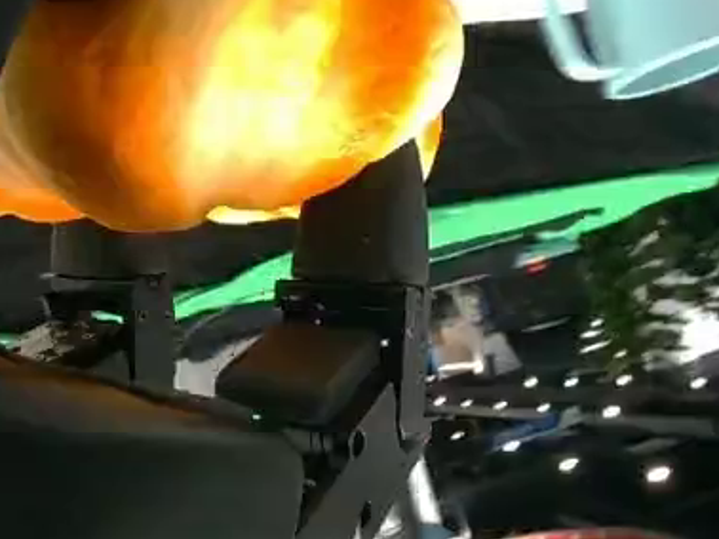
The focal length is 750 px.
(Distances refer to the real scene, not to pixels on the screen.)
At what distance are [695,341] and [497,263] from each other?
300.9cm

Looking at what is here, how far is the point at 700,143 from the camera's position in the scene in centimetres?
94.2

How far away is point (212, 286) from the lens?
740 mm

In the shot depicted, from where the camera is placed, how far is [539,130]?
2.818 feet

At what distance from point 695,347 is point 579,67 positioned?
3.995 metres

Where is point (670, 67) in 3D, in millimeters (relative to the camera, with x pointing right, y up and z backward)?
(154, 100, -377)

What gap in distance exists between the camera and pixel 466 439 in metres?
4.629

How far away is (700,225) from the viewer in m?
3.931

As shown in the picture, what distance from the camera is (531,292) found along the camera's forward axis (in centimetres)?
357.6

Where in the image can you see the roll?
(206, 69)

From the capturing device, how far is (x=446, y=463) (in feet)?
15.312

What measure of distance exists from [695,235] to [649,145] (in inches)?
130.49

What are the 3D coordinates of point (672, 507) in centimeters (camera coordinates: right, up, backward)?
(166.6, -127.4, -409.9)

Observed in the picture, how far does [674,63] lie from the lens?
1.233 feet

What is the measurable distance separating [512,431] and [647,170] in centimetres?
383.9
